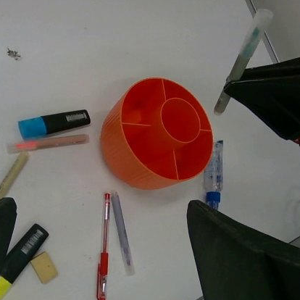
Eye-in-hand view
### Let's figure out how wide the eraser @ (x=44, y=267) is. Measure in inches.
0.9 in.

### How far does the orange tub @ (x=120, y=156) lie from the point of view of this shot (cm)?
36.8 cm.

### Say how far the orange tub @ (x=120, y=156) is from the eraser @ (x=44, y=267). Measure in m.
0.168 m.

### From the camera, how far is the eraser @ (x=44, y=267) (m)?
0.348 m.

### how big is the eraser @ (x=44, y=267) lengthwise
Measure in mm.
35 mm.

